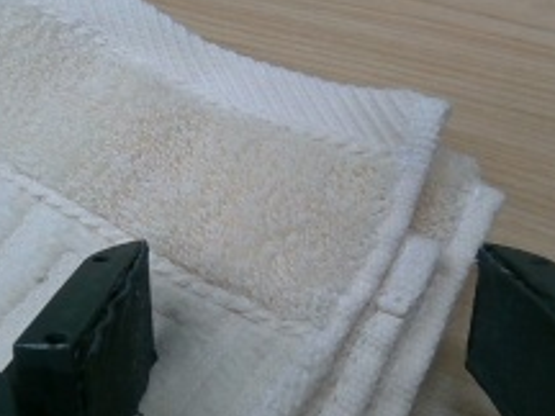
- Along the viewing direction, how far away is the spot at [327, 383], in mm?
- 89 mm from the camera.
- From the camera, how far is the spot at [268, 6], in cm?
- Estimated at 19.9 cm.
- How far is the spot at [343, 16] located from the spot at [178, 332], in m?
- ~0.139 m
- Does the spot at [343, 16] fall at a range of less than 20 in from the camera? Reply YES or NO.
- YES
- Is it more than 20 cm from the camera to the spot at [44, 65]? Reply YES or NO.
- NO
